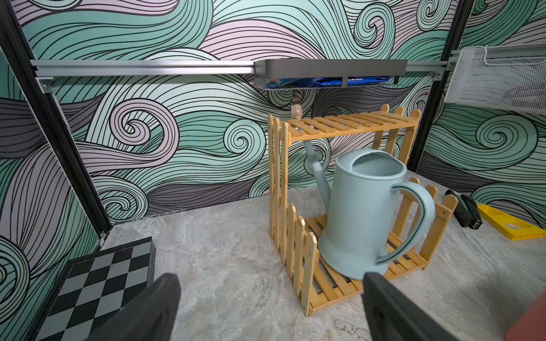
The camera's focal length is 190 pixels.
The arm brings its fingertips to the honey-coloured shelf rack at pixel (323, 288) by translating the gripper 0.10 m to the right, 0.26 m down and 0.17 m forward.
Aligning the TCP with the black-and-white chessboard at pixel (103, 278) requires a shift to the left.
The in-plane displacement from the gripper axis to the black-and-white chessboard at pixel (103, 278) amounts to 0.31 m to the left and 0.24 m down.
